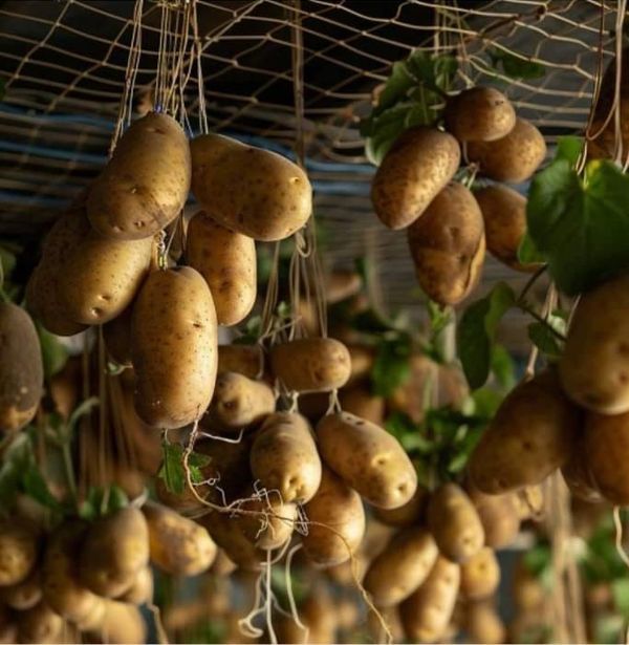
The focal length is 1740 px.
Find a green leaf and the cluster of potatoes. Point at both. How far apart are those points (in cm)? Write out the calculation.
Green leaf: at (481, 332), depth ≈ 131.8 cm
Cluster of potatoes: at (451, 201), depth ≈ 140.6 cm
Offset in the image plane ≈ 10.7 cm
Depth offset = 140.6 - 131.8 = 8.8 cm
Straight-line distance = sqrt(offset in the image plane^2 + depth offset^2) = sqrt(10.7^2 + 8.8^2) = 13.9 cm
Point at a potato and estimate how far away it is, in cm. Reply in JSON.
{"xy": [173, 348], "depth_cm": 114.8}
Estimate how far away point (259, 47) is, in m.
1.521
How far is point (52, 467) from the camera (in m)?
1.831
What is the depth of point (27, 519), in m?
1.653
